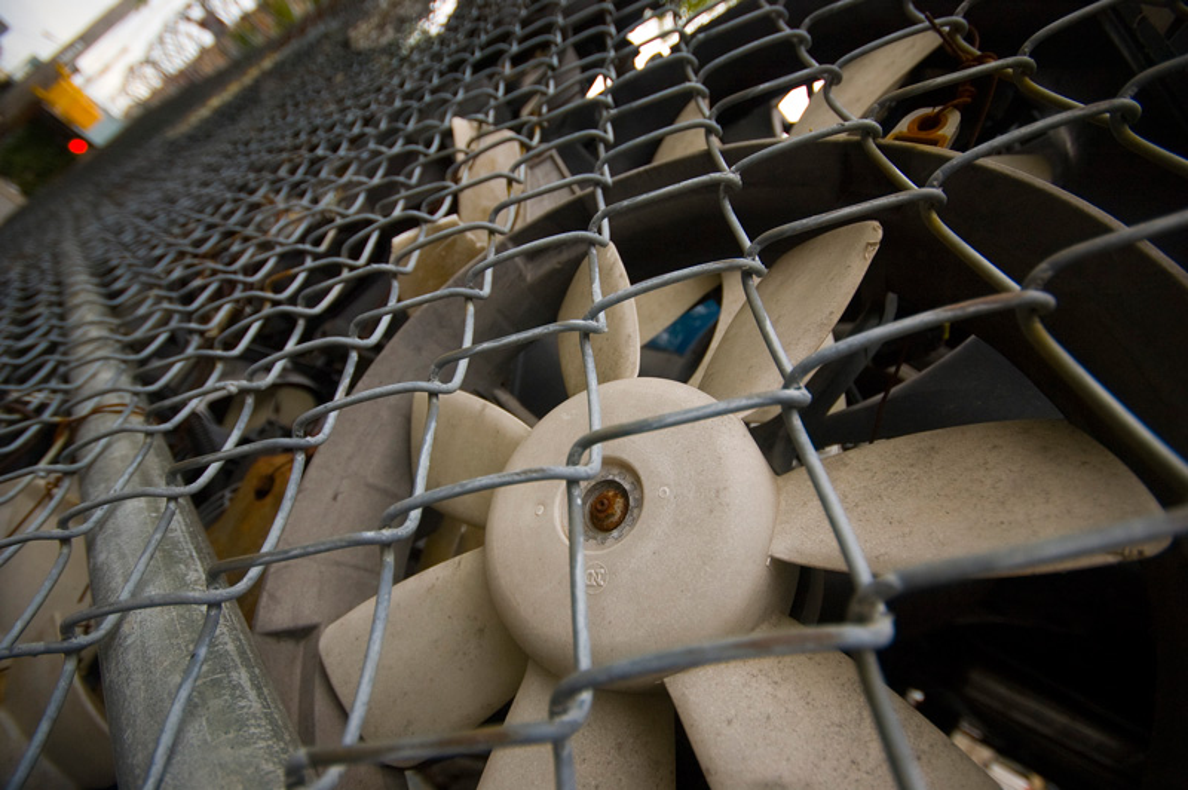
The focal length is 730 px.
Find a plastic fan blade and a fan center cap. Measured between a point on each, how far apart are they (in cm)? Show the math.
Plastic fan blade: pixel (963, 495), depth ≈ 25.7 cm
Fan center cap: pixel (637, 530), depth ≈ 27.0 cm
Offset in the image plane ≈ 11.4 cm
Depth offset = 27.0 - 25.7 = 1.3 cm
Total distance = sqrt(offset in the image plane^2 + depth offset^2) = sqrt(11.4^2 + 1.3^2) = 11.5 cm
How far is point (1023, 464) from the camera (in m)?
0.255
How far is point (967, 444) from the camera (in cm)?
27.2
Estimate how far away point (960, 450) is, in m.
0.272
